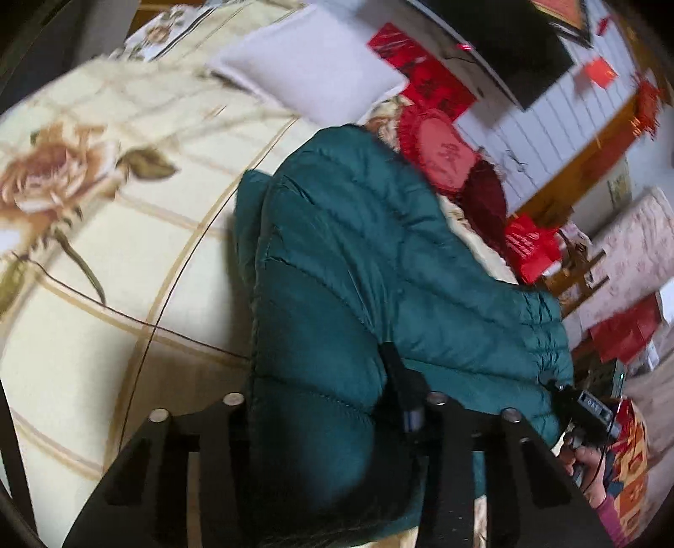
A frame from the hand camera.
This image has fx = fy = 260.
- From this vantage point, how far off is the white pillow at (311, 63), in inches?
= 16.9
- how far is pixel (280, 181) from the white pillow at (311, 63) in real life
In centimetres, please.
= 51.9
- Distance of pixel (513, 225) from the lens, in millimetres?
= 1187
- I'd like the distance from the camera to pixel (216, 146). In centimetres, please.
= 25.8
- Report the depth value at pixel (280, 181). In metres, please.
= 0.147
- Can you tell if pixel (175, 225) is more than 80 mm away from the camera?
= Yep
